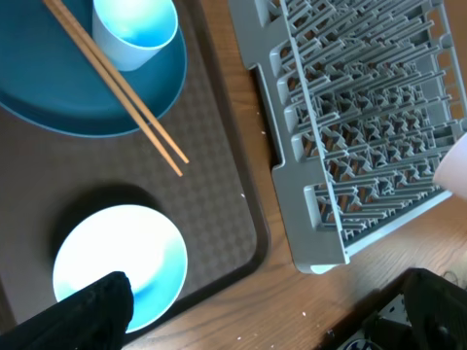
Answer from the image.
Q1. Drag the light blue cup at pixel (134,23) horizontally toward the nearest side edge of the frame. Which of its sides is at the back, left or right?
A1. Right

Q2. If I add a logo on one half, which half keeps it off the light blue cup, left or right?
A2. Right

